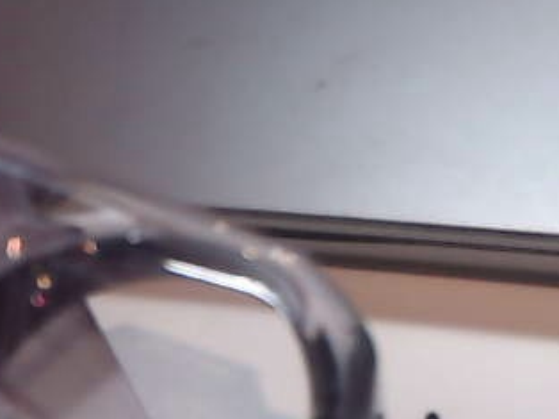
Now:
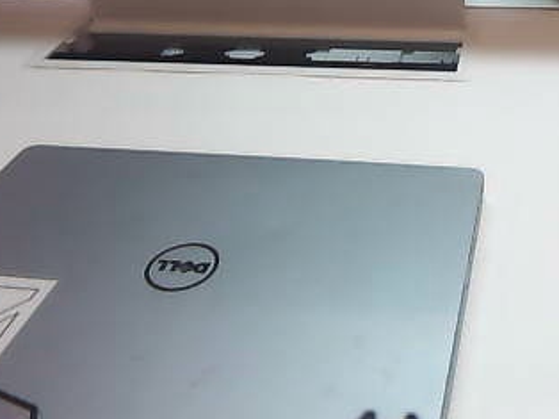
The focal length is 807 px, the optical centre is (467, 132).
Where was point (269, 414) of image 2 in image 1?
[490, 144]
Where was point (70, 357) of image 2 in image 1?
[69, 45]
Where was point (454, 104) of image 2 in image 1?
out of view
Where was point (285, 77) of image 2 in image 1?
out of view
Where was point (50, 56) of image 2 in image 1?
out of view
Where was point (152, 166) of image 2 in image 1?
out of view
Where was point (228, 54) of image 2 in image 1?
out of view
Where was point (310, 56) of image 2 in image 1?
out of view
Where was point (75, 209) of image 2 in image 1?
out of view
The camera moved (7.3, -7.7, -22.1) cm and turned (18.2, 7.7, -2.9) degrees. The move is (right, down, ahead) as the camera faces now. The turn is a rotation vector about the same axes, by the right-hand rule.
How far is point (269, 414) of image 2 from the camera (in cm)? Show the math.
In image 1: (490, 144)
Lens distortion: small
Corrected for the turn = (490, 144) rotated by (-18.2, -7.7, 2.9) degrees = (371, 410)
Parallax in x = 371 - 269 = 102 px
Pixels from centre = 371 - 467 = -96 px
Depth = (focal length × move right - pixels from centre × move ahead) / parallax = (807 × 7.3 - (-96) × (-22.1)) / 102 = (5891.1 - 2121.6) / 102 = 3769.5 / 102 = 37.0 cm
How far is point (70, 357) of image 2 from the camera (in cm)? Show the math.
In image 1: (69, 45)
Lens distortion: small
Corrected for the turn = (69, 45) rotated by (-18.2, -7.7, 2.9) degrees = (-85, 283)
Parallax in x = -85 - 70 = -155 px
Pixels from centre = -85 - 467 = -552 px
Depth = (focal length × move right - pixels from centre × move ahead) / parallax = (807 × 7.3 - (-552) × (-22.1)) / (-155) = (5891.1 - 12199.2) / (-155) = -6308.1 / (-155) = 40.7 cm
